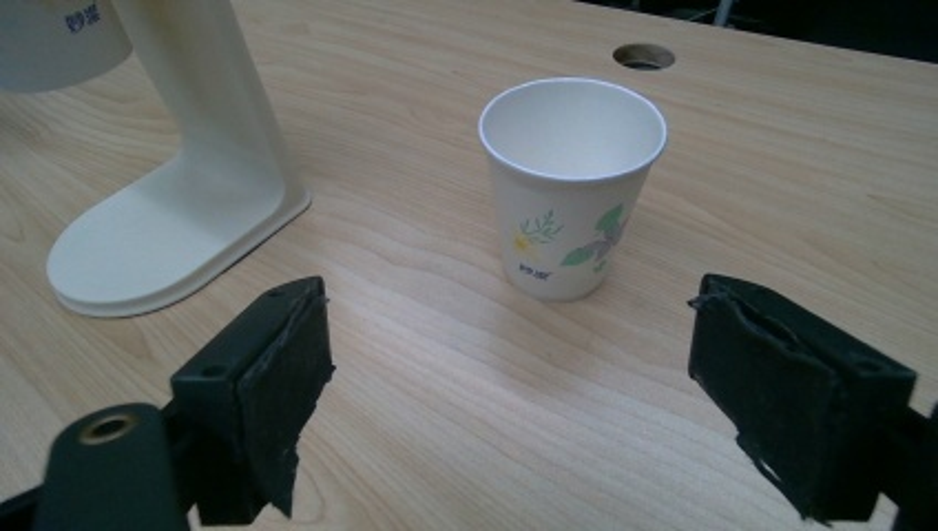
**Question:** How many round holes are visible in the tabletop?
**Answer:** One hole

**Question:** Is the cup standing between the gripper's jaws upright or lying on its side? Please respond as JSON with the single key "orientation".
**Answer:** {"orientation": "upright"}

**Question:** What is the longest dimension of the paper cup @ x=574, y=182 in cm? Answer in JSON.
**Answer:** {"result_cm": 9.4}

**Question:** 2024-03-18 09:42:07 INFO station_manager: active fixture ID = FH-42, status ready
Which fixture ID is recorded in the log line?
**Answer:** FH-42

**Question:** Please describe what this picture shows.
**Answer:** A paper cup with a floral print stands on a light wood-grain table in front of two black gripper jaws, with a pale stand and part of another cup at the left.

